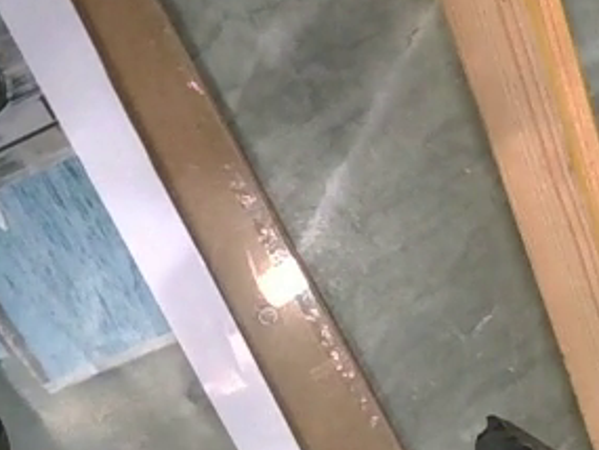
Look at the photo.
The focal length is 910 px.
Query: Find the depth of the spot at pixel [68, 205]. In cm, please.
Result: About 19.5cm from the camera.
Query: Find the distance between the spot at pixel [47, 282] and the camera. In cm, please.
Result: Its depth is about 20.0cm.
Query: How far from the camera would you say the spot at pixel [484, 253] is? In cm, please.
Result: It's roughly 21.8cm from the lens.
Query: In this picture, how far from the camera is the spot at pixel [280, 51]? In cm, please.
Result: Its depth is about 19.5cm.
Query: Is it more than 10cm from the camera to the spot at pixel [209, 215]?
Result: yes
